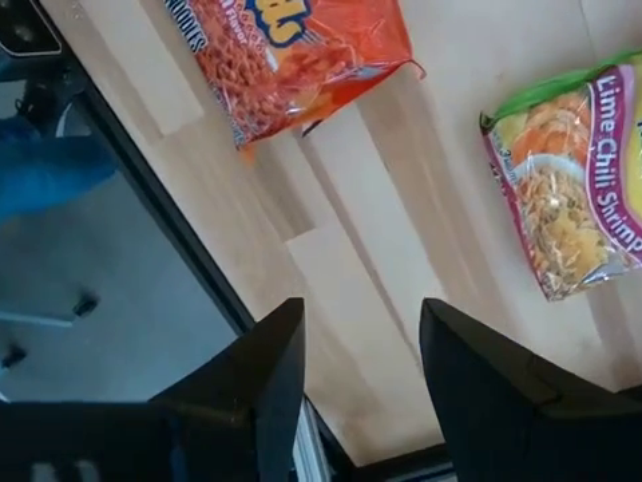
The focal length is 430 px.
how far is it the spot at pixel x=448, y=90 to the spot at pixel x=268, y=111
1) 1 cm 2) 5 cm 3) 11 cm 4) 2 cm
3
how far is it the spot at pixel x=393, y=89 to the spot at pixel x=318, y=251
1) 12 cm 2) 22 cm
1
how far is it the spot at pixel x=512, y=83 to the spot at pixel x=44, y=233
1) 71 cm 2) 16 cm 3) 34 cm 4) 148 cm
4
